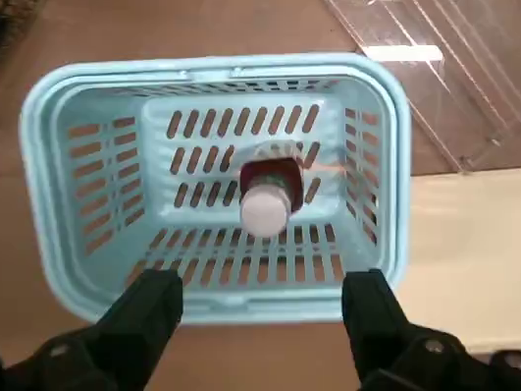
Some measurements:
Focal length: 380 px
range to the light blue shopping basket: 31.4 centimeters
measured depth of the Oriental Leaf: 29.7 centimeters
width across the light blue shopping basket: 32.1 centimeters
